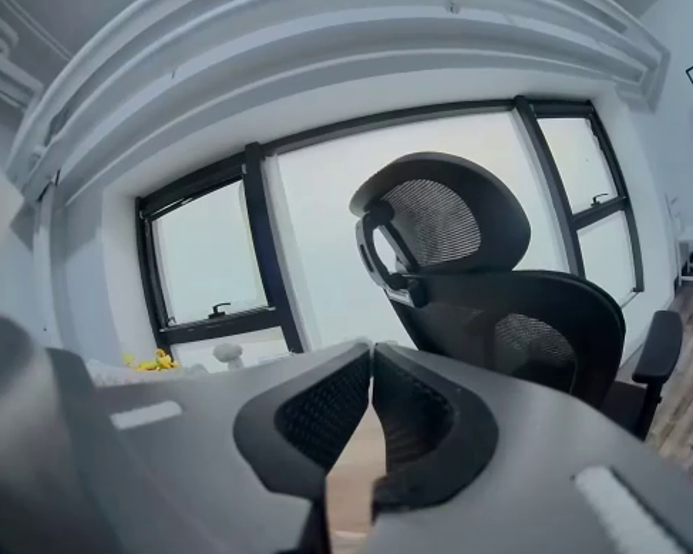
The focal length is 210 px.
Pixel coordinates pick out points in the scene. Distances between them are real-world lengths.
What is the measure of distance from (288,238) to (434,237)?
924 mm

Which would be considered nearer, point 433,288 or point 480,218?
point 480,218

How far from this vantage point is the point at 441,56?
593 mm

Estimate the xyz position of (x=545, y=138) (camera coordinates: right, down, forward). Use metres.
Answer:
(1.189, -0.787, 0.786)

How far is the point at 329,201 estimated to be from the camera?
1.043 meters

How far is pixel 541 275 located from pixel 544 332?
0.054m

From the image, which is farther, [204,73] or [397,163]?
[204,73]

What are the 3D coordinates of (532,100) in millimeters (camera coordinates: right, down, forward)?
(1185, -1093, 770)

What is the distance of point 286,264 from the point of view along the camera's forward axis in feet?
3.491

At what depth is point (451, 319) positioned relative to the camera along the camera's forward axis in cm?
28.1

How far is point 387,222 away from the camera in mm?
302

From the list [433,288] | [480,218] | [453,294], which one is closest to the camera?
[480,218]

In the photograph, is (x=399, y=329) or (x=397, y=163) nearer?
(x=397, y=163)

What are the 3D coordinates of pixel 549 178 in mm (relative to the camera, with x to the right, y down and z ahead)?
(1173, -526, 828)

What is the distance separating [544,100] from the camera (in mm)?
761

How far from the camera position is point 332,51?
0.645m

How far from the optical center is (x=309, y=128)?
95.7 cm

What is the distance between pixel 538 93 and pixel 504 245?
5.254 ft

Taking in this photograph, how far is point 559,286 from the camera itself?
0.117 meters

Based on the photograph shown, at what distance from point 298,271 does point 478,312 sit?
0.963 meters

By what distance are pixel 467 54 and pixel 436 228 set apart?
1.111 m

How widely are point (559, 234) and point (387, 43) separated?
1.414 meters

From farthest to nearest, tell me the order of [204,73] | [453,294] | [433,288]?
[204,73]
[433,288]
[453,294]
